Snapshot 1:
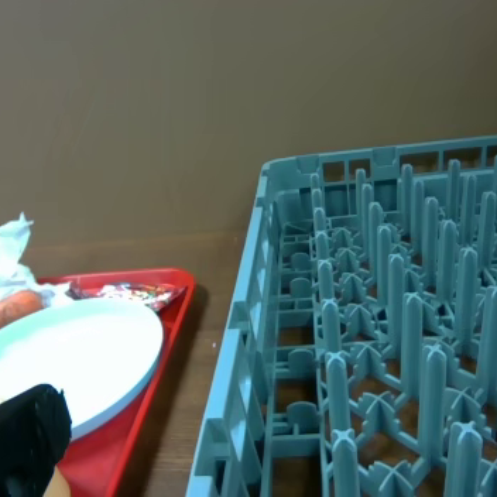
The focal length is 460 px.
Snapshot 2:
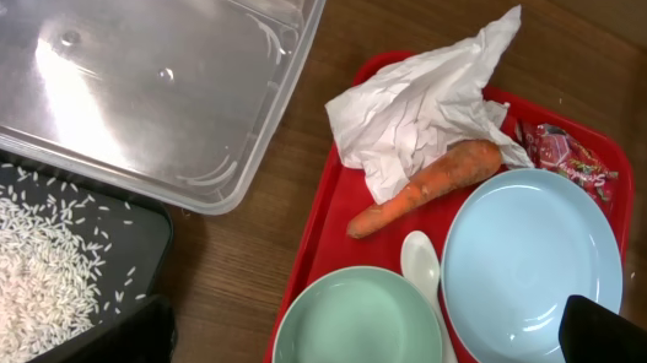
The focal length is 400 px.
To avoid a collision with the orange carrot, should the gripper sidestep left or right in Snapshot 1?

right

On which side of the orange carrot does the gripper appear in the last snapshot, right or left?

left

